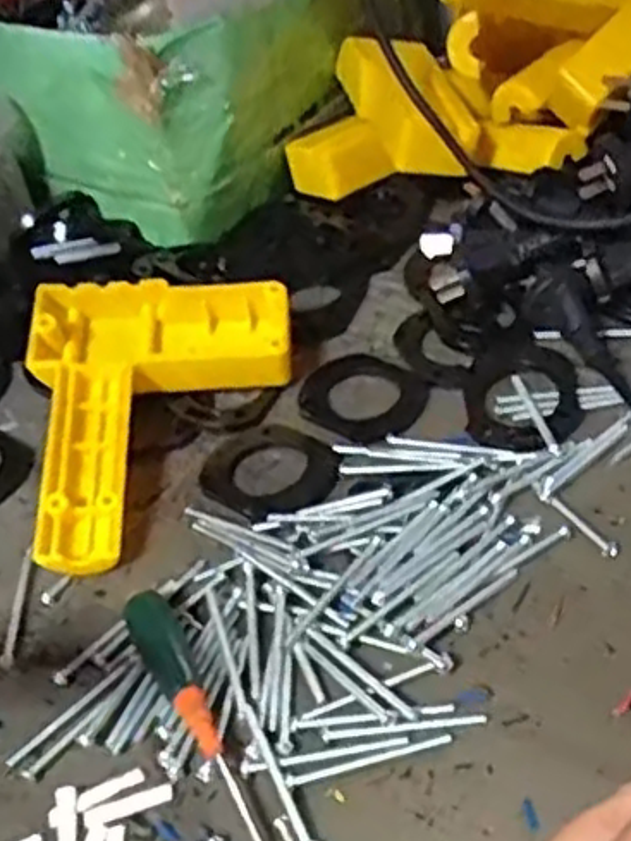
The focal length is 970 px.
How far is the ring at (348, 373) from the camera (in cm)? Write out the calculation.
Opposite edges: (298, 398), (429, 398)
Physical span ≈ 6.1 cm
Span in the image = 429 - 298 = 131 px
Distance = focal length * physical span / span in the image = 970 * 6.1 / 131 = 45.2 cm
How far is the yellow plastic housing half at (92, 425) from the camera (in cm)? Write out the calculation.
Opposite edges: (108, 283), (108, 572)
Physical span ≈ 12.7 cm
Span in the image = 572 - 283 = 289 px
Distance = focal length * physical span / span in the image = 970 * 12.7 / 289 = 42.6 cm
